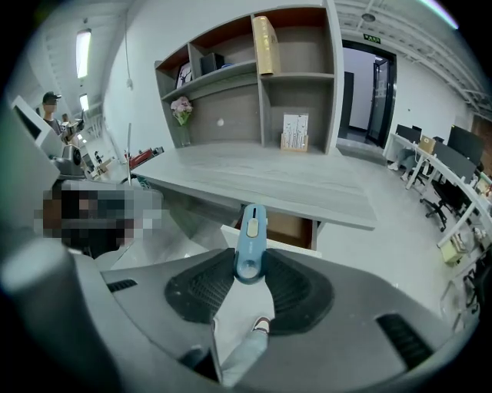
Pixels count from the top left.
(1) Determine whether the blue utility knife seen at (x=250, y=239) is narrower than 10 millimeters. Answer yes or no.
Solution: No
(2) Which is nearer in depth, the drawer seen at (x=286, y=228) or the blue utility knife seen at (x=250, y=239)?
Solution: The blue utility knife
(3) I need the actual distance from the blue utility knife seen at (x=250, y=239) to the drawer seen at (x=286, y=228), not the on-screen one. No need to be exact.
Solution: Roughly 22 centimeters
